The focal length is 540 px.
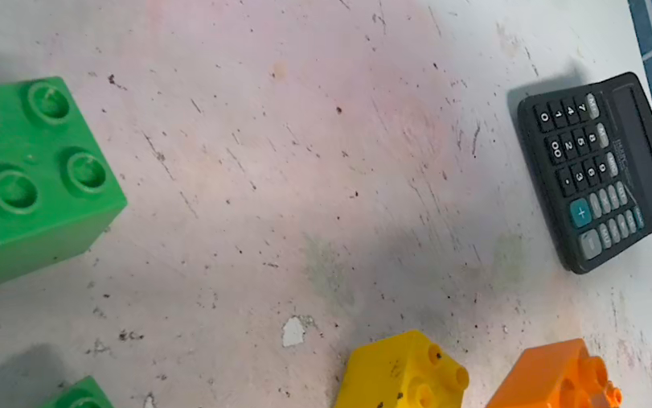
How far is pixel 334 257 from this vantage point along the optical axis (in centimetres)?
23.1

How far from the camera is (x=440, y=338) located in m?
0.255

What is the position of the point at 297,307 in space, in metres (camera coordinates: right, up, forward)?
(-0.011, -0.039, 0.210)

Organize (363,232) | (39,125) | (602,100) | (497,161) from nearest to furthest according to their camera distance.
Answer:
(39,125)
(363,232)
(497,161)
(602,100)

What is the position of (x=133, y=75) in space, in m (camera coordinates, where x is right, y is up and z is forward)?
(-0.064, 0.038, 0.203)

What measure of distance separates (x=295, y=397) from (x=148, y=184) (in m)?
0.086

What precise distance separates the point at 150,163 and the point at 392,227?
114 millimetres

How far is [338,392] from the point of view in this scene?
0.207 m

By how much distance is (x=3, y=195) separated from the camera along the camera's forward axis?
12.7 centimetres

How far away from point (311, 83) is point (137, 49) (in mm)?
77

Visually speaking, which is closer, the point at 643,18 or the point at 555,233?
the point at 555,233

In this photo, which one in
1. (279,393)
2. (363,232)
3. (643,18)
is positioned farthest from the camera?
(643,18)

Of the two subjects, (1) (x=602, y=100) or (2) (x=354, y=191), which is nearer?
(2) (x=354, y=191)

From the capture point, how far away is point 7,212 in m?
0.123

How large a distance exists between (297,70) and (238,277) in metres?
0.099

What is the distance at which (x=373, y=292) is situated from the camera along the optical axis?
0.238 meters

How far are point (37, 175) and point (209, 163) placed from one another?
0.080 metres

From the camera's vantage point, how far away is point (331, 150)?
252mm

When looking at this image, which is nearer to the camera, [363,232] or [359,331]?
[359,331]

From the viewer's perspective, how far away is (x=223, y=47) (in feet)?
0.767

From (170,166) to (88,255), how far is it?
0.042 metres

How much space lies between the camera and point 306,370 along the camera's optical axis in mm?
202

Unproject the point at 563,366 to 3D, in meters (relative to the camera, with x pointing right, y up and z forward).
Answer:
(0.063, -0.040, 0.132)
